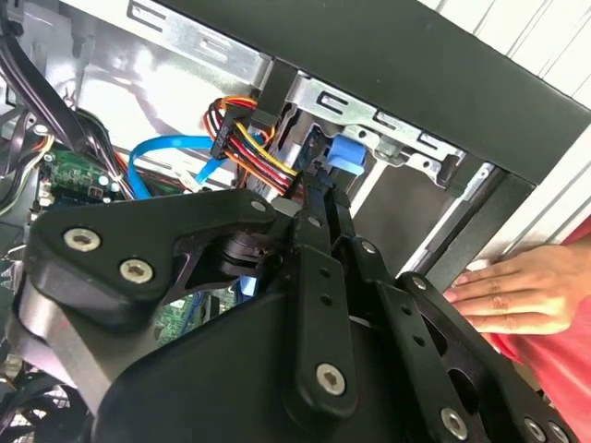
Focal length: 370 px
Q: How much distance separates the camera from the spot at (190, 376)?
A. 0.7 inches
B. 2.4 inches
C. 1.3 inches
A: B
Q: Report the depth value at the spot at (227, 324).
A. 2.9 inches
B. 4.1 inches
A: A
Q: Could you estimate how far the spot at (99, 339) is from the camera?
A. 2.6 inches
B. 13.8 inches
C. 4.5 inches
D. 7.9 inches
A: A
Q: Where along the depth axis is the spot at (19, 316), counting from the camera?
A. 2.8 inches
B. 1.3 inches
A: A
